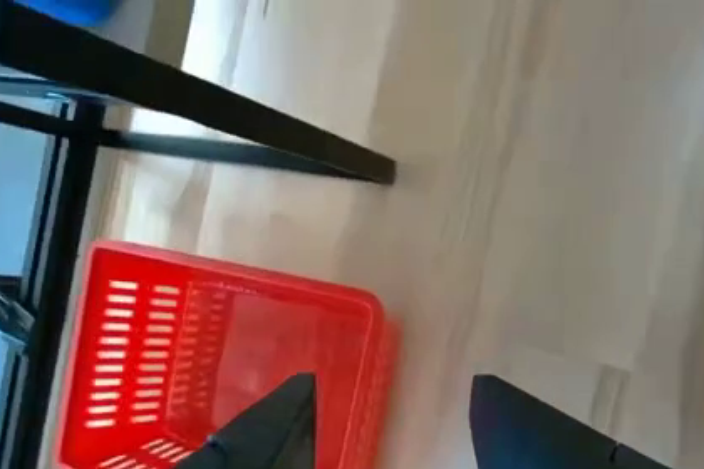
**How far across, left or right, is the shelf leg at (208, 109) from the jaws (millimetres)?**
48 to the left

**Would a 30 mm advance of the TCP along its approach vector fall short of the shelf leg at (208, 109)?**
yes

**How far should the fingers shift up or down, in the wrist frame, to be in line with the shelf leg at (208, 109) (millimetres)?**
55 up

